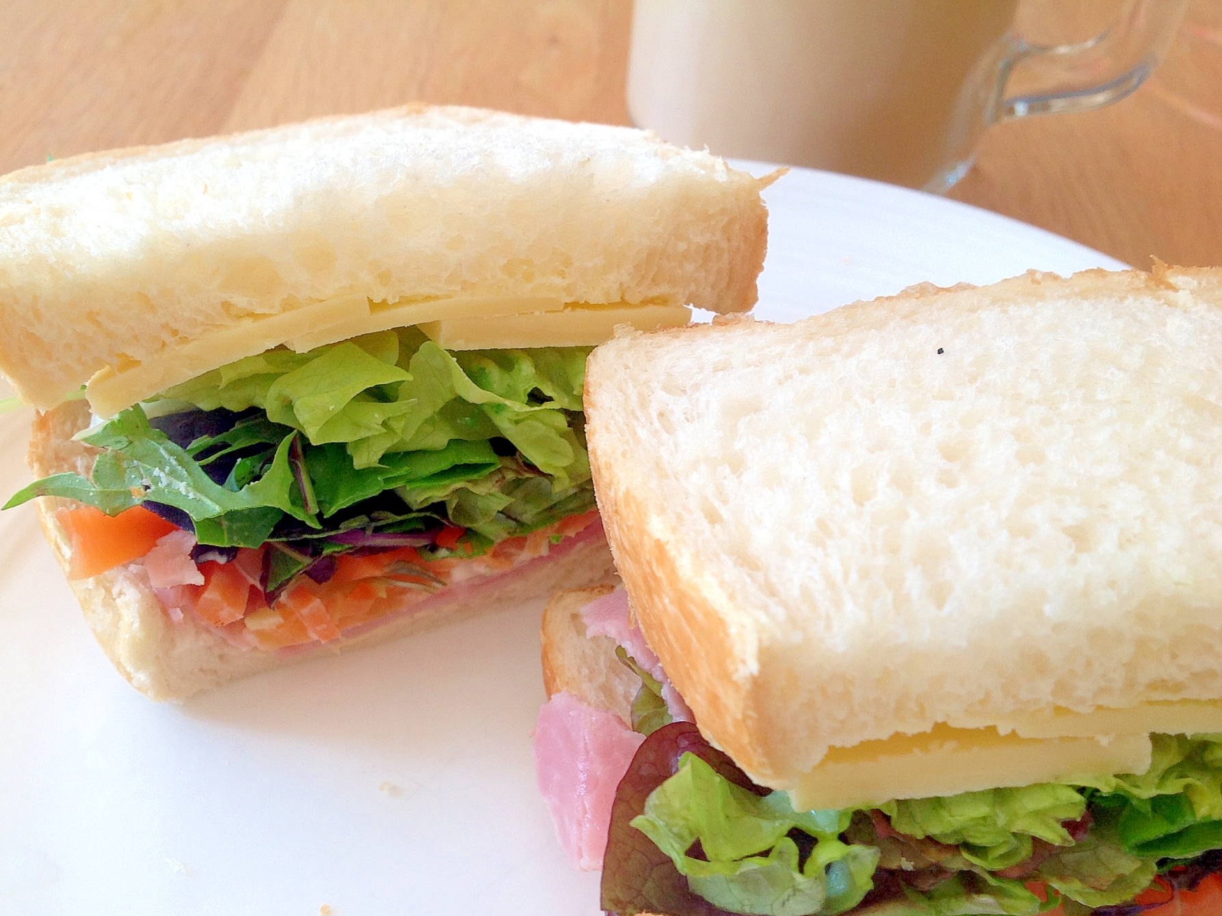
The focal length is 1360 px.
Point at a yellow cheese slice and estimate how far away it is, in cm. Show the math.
Location: (369, 319)
Opposite edges: (86, 385), (681, 307)
Span in pixels = sqrt((681 - 86)^2 + (385 - 307)^2) = 600 px
True span: about 8.3 cm
Depth = focal length * true span / span in pixels = 1360 * 8.3 / 600 = 18.8 cm
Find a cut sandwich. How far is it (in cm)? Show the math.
Location: (334, 368)
Opposite edges: (11, 505), (760, 226)
Span in pixels = sqrt((760 - 11)^2 + (505 - 226)^2) = 799 px
True span: about 11.4 cm
Depth = focal length * true span / span in pixels = 1360 * 11.4 / 799 = 19.4 cm
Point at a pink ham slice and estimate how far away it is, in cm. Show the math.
Location: (580, 772)
Opposite edges: (577, 698), (585, 870)
Span in pixels = sqrt((585 - 577)^2 + (870 - 698)^2) = 172 px
True span: about 2.3 cm
Depth = focal length * true span / span in pixels = 1360 * 2.3 / 172 = 18.2 cm
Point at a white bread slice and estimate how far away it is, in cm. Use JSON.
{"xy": [344, 230], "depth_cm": 18.2}
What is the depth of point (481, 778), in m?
0.19
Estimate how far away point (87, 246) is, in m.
0.18
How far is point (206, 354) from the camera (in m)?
0.18
